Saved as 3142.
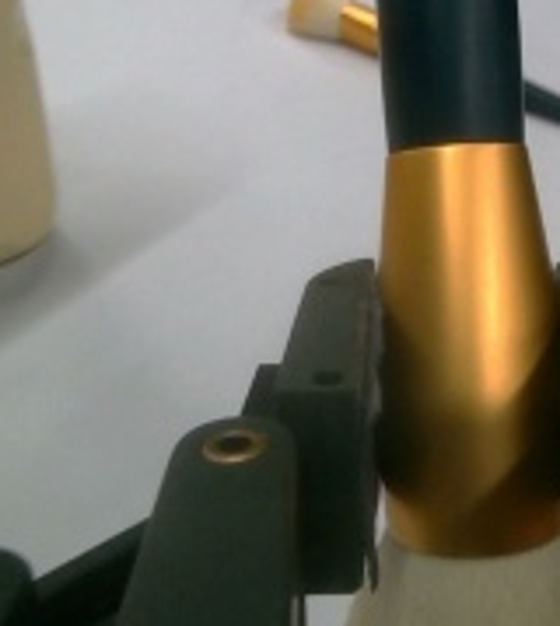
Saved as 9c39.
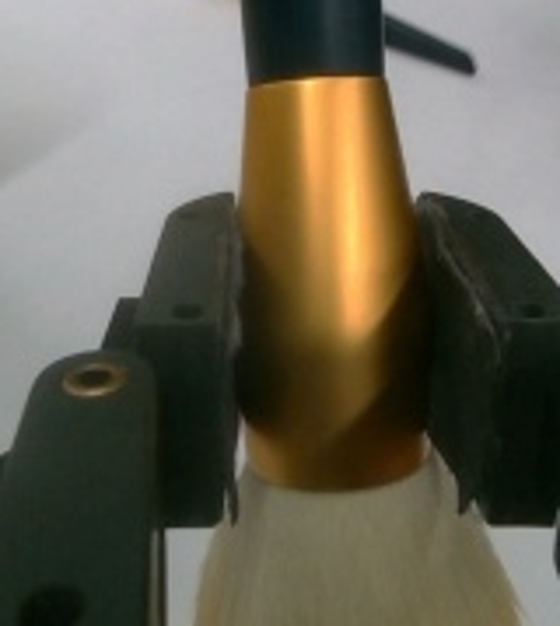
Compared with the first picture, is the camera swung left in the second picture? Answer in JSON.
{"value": "no"}
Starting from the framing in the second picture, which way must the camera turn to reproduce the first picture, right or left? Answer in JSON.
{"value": "left"}
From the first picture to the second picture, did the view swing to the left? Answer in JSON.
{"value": "no"}
